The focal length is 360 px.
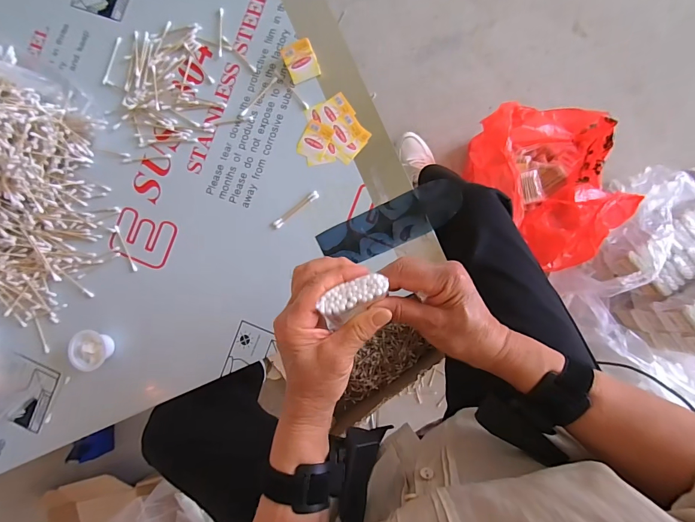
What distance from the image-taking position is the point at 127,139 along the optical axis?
0.521 m

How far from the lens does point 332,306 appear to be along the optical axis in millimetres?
276

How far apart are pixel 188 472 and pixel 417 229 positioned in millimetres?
466

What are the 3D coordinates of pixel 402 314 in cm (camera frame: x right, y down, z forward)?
(4.6, 4.4, 29.8)

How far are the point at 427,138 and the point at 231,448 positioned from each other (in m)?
0.819

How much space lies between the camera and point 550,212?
77.4 centimetres

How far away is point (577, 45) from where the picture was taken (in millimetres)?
904

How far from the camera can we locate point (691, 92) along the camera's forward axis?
85.0cm

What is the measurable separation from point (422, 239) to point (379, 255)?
0.061 meters

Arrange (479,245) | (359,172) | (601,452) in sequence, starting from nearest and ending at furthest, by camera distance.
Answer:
(601,452) → (479,245) → (359,172)

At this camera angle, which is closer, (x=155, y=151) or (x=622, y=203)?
(x=155, y=151)

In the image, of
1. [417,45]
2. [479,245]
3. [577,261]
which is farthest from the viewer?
[417,45]

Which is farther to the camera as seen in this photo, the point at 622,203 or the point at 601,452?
the point at 622,203

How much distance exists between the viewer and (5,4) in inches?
24.41

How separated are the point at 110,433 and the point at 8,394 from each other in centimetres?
53.4

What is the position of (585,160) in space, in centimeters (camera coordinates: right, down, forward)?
(51.4, -21.7, 77.5)

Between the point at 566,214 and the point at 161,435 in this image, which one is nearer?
the point at 161,435

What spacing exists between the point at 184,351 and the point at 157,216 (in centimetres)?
19.6

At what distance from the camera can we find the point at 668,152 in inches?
34.58

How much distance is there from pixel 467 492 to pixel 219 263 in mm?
405

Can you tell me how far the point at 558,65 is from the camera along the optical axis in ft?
2.986

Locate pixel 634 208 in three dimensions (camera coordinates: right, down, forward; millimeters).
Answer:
(543, -100, 676)

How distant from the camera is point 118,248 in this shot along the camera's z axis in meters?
0.516
